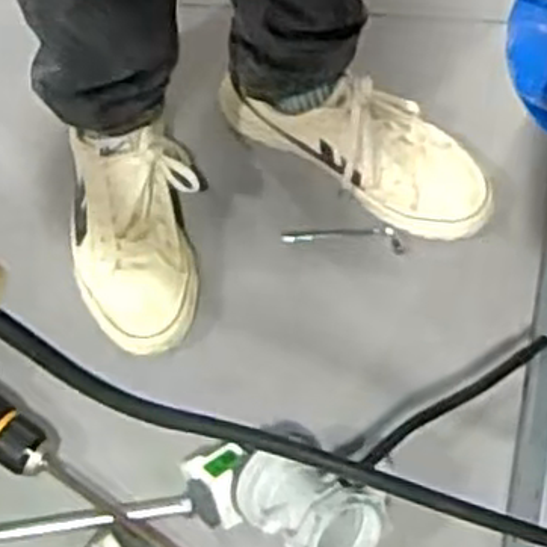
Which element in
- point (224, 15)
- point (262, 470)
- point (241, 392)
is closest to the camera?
point (262, 470)

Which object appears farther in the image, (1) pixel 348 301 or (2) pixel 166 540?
(1) pixel 348 301

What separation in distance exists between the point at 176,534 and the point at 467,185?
1.271 ft

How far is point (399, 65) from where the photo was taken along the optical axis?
3.243 ft

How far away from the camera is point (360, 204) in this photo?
898mm

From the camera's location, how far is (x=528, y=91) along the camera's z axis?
96.3 cm

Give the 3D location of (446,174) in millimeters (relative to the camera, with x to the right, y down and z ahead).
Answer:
(150, -86, 882)

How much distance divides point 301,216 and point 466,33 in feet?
0.841

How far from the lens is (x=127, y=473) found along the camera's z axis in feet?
2.786

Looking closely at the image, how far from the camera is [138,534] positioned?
0.784 m

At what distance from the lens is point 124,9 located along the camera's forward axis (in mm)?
733

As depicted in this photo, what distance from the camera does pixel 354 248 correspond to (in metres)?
0.905

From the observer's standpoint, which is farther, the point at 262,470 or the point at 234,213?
the point at 234,213

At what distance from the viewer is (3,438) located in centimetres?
77.9

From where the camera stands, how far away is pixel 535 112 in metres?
0.956

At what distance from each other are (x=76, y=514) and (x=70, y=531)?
14 millimetres

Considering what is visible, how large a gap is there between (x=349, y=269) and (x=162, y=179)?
0.611 ft

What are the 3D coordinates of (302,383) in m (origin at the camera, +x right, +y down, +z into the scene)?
(0.025, 0.093, 0.850)

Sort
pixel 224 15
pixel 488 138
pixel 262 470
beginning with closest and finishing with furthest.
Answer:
pixel 262 470
pixel 488 138
pixel 224 15

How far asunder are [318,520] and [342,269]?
0.877 ft

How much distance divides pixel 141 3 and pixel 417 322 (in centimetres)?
35.3

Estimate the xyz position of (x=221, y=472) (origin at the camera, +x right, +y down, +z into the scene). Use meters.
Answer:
(-0.040, 0.152, 0.764)

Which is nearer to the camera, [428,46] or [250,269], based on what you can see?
[250,269]
